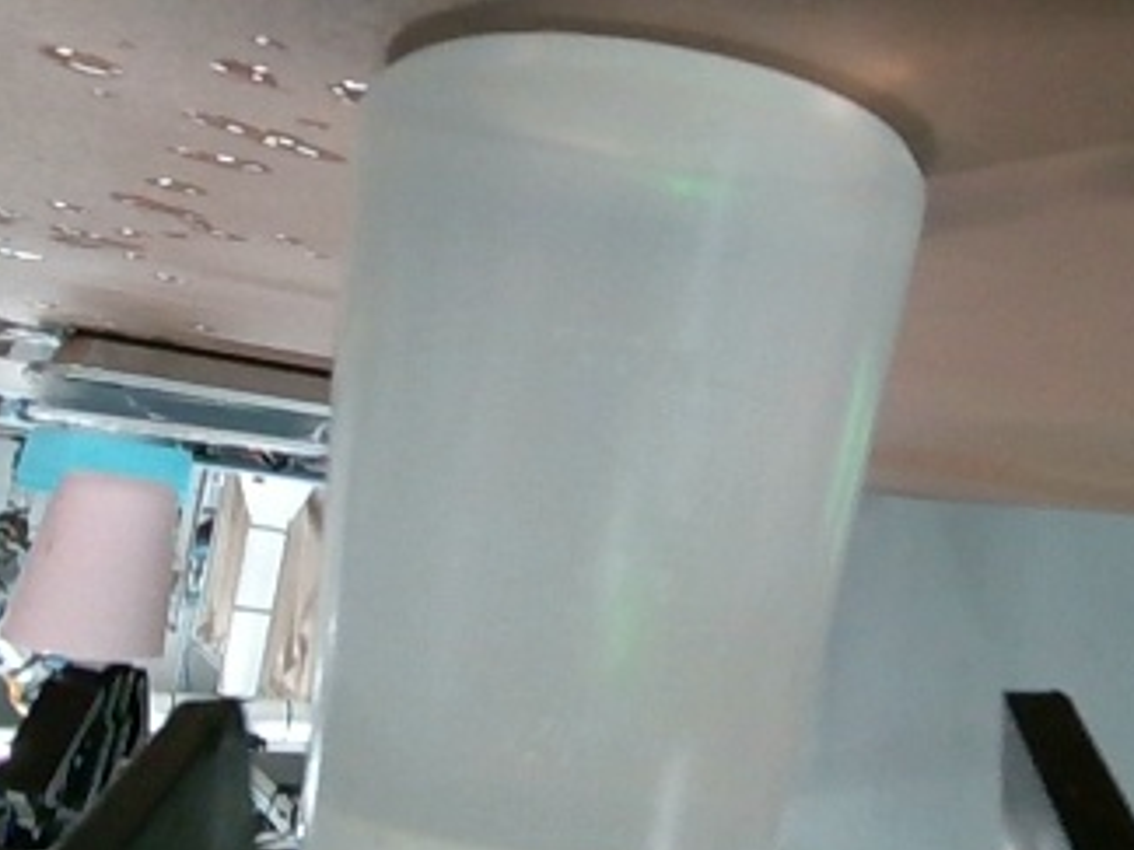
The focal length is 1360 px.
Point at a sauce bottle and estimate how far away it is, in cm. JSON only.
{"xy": [610, 540], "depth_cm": 13.7}
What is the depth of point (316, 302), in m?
0.409
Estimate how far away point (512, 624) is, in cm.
13.6
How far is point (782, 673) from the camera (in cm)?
14.7
